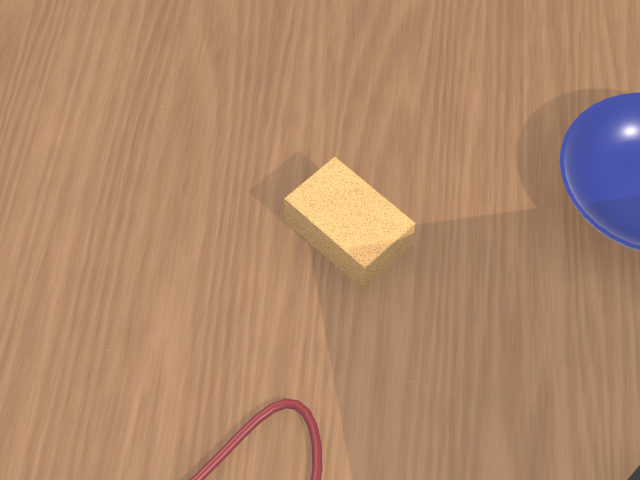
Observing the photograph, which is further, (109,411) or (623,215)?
(623,215)

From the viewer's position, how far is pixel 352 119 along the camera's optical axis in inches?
30.08

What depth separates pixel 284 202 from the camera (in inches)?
27.53

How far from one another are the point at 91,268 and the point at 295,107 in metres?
0.187

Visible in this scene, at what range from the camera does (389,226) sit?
2.246ft

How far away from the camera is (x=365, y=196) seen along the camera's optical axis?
696mm

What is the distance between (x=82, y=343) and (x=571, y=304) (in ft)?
1.028

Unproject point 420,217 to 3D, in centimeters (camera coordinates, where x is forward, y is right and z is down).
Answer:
(72.4, 6.8, -1.5)

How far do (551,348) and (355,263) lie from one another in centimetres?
13.5

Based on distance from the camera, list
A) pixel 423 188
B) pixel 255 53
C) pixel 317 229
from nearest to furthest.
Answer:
pixel 317 229, pixel 423 188, pixel 255 53

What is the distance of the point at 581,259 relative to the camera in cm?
70.9

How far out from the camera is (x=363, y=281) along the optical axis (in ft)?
2.250

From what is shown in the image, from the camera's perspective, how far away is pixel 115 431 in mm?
646

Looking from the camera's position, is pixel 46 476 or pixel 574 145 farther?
pixel 574 145

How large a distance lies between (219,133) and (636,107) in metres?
0.291

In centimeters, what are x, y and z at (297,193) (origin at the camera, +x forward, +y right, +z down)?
(69.6, -1.5, -3.0)

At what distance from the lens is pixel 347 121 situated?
0.763 m
